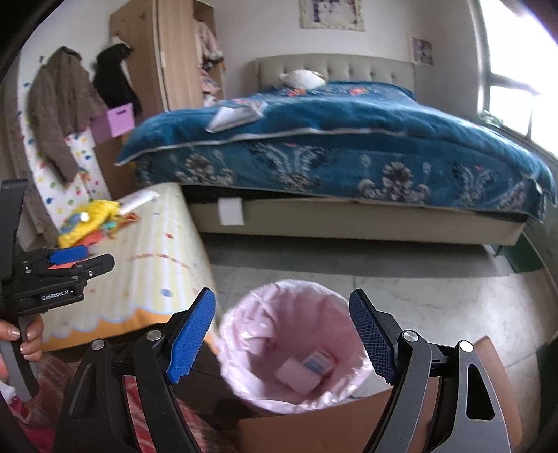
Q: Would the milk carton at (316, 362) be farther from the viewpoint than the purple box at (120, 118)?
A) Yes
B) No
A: B
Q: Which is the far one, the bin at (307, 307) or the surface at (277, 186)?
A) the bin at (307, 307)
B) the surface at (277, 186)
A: B
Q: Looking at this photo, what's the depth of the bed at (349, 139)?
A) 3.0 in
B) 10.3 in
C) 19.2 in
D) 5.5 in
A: C
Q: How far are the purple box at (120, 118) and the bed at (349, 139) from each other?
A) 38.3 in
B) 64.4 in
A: B
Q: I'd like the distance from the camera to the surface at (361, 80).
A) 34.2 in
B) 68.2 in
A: B
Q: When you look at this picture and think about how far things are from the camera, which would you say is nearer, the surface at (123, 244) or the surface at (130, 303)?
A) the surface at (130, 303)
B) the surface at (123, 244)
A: A
